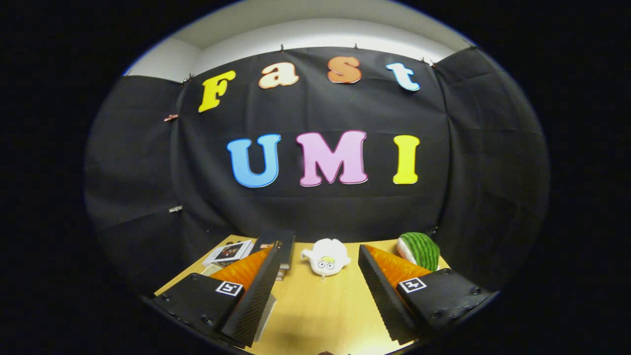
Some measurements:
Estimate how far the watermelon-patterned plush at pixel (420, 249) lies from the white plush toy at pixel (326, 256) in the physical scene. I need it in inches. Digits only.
13.6
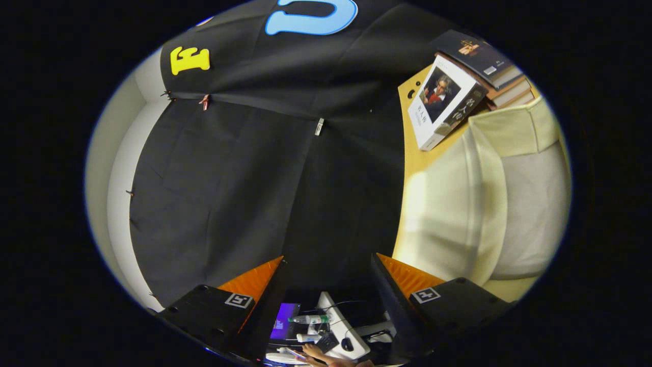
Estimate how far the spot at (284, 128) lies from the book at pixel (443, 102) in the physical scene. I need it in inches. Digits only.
28.4
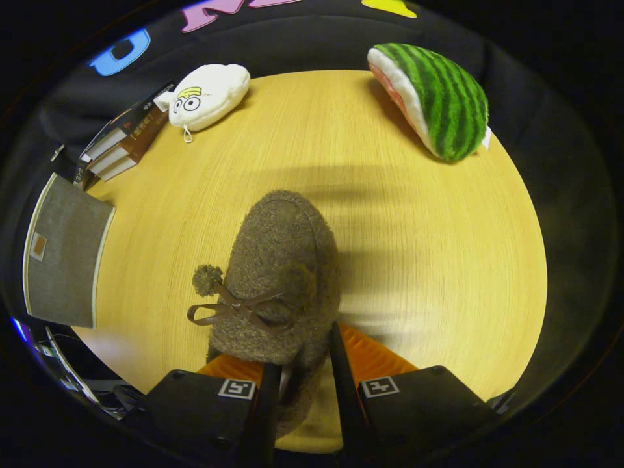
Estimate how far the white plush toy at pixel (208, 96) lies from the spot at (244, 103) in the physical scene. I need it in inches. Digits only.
3.8
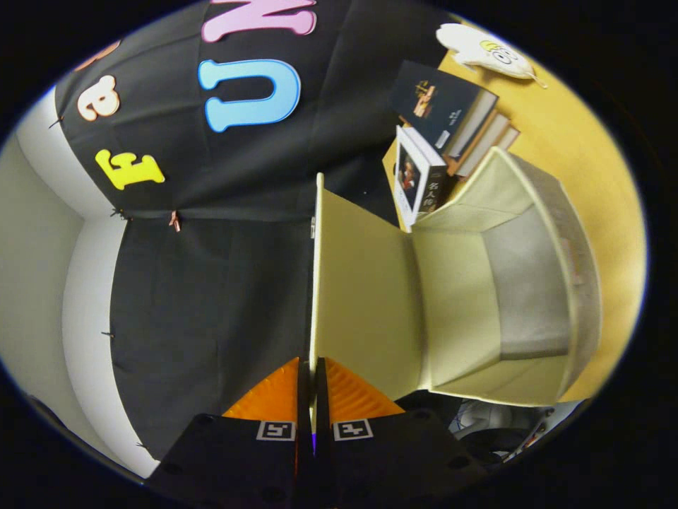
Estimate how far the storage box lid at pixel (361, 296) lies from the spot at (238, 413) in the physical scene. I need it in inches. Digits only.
5.8
